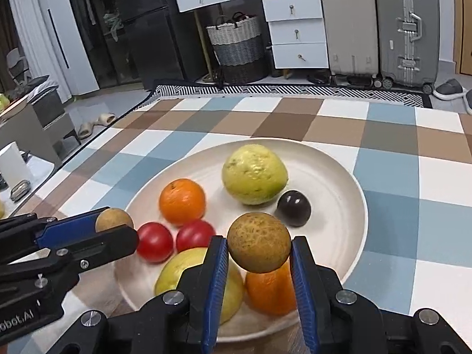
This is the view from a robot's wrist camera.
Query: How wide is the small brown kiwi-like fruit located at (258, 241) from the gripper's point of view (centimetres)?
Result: 2.9 cm
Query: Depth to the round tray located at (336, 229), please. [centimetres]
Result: 20.1 cm
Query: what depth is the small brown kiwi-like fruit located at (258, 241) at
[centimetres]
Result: 11.5 cm
